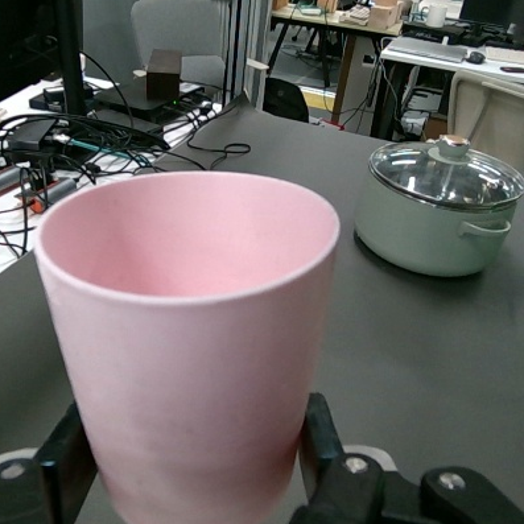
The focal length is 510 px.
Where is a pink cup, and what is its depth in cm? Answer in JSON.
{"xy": [189, 280], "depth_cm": 15.7}
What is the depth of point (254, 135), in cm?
124.1
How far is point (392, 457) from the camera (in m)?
0.539
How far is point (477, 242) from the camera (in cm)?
74.5
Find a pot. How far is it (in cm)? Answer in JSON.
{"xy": [437, 201], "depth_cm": 72.5}
